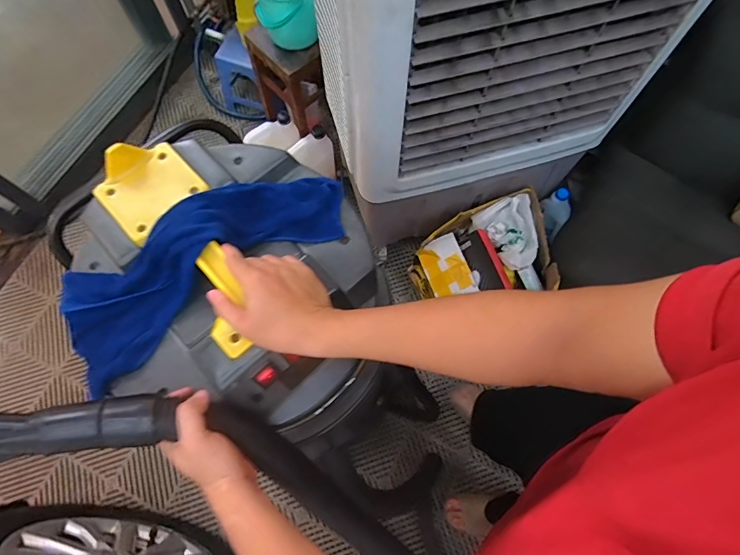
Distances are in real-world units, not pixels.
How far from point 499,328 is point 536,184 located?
107.1cm

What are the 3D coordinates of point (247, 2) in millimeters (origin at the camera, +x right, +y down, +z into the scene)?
(-394, -884, 1335)

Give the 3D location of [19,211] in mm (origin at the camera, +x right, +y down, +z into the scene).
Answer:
(-1228, -232, 1443)

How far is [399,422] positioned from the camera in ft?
4.50

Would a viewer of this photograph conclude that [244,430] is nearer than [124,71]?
Yes

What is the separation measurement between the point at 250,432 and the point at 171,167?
1.121 ft

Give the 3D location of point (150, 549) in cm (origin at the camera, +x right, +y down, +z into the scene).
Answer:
(-59.2, 73.5, 111.3)

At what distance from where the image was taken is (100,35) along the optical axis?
66.65 inches

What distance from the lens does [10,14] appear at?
1.84 metres

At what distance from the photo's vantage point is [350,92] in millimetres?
841

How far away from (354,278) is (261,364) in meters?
0.16

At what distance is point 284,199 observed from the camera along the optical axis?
1.799ft

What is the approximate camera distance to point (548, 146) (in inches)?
44.97

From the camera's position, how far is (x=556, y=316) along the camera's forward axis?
1.057 feet

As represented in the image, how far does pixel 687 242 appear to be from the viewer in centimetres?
115.5

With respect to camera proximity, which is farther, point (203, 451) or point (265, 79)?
point (265, 79)

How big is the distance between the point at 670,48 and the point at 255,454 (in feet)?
3.64

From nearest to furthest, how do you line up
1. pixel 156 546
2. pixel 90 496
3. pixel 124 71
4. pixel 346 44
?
1. pixel 346 44
2. pixel 156 546
3. pixel 90 496
4. pixel 124 71

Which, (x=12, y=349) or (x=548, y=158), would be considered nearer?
(x=548, y=158)

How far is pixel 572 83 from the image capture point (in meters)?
0.92

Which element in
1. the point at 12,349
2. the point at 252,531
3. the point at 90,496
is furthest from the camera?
the point at 12,349

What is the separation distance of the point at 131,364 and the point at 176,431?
126 mm

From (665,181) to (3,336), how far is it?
2259mm
